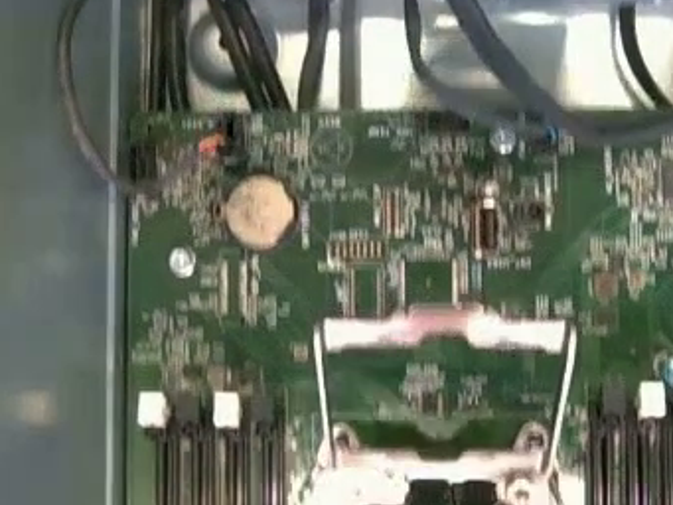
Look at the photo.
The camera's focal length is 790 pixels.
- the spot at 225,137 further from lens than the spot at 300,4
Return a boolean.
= False
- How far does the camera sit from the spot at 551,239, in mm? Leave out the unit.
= 224
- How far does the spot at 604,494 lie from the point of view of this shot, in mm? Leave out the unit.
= 221
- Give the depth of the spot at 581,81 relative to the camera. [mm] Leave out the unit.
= 236
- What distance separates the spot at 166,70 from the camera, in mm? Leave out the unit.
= 249
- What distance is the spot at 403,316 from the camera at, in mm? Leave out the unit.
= 226
